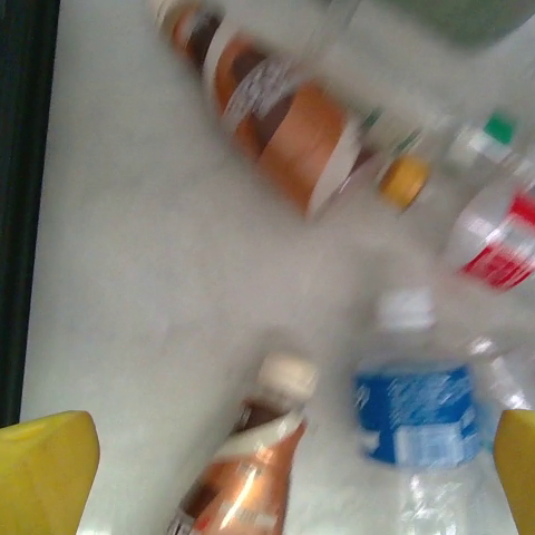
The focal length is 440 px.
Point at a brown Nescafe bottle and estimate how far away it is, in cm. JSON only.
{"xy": [302, 138], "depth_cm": 21.9}
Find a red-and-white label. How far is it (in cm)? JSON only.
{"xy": [517, 250], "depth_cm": 23.9}
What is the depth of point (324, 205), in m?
0.230
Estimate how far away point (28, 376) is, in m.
0.233
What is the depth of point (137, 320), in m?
0.249
